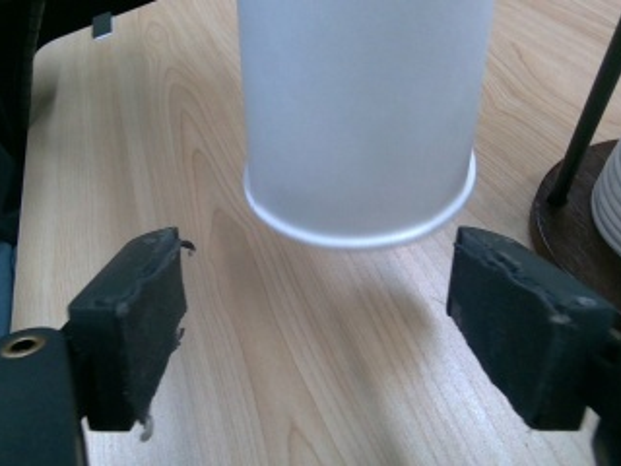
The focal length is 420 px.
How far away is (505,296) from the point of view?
0.08m

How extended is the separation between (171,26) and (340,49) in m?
0.36

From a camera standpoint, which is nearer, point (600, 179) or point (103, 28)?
point (600, 179)

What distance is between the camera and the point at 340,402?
0.563ft

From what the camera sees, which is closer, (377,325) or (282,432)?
(282,432)

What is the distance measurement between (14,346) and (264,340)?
0.445 ft

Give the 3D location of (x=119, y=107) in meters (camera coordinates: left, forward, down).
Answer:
(0.152, 0.325, -0.100)

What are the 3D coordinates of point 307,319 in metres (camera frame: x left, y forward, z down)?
(0.002, 0.195, 0.040)

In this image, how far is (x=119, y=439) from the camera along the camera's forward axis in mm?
174

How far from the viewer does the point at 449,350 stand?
0.584ft

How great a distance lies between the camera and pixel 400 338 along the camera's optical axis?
0.18m

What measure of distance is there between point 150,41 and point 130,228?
0.22 meters

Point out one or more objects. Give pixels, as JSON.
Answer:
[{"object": "cup", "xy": [363, 115]}]

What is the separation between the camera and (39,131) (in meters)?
0.33

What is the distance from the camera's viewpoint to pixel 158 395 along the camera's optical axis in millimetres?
184

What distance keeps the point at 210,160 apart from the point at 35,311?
134mm

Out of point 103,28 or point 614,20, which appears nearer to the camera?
point 614,20

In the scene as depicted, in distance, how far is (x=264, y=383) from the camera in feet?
0.59
